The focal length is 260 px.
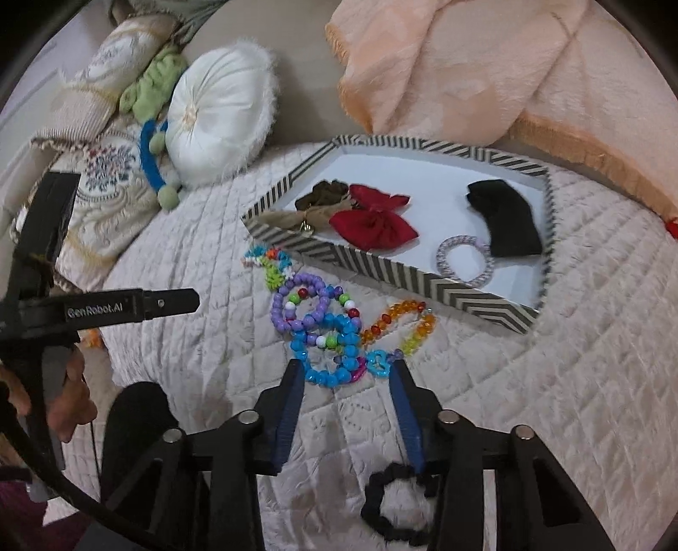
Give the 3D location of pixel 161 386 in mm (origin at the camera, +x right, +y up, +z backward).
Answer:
(-212, -100, -244)

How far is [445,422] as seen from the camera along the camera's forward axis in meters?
0.072

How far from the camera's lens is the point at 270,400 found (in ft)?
0.295

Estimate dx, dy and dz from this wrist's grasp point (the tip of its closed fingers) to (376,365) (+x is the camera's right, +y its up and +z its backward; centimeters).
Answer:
(2.4, -1.1, -5.7)

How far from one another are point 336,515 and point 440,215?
28.9 cm

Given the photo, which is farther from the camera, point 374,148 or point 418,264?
point 374,148

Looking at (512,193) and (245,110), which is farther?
(245,110)

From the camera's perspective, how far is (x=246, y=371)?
21.5cm

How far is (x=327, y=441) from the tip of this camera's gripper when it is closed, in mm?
73

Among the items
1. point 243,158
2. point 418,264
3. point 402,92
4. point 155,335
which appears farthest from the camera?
point 243,158

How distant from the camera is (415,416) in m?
0.080

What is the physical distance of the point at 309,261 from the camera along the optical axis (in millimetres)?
273

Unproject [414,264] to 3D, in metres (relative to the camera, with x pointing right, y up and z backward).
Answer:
(0.067, 0.034, -0.232)

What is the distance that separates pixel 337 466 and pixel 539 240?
24.7 cm

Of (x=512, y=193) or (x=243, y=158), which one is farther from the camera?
(x=243, y=158)

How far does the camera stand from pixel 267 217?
28.4 centimetres

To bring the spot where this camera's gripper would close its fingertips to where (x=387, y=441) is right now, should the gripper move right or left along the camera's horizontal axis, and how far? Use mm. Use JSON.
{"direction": "right", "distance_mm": 30}

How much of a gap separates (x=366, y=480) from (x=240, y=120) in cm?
58.3

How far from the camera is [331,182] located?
1.046 ft

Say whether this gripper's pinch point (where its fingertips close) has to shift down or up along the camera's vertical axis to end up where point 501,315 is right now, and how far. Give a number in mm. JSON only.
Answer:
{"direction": "up", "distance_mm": 26}

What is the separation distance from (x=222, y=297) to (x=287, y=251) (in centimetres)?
9.2

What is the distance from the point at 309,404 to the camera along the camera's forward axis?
0.184 meters

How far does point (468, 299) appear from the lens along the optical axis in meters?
0.175

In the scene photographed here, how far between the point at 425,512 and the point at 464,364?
10.9 cm

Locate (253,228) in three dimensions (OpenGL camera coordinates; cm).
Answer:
(-10.6, 8.8, -29.6)

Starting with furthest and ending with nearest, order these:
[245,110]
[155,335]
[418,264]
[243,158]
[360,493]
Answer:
[243,158] > [245,110] > [155,335] > [418,264] > [360,493]

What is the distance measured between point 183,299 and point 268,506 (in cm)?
16.9
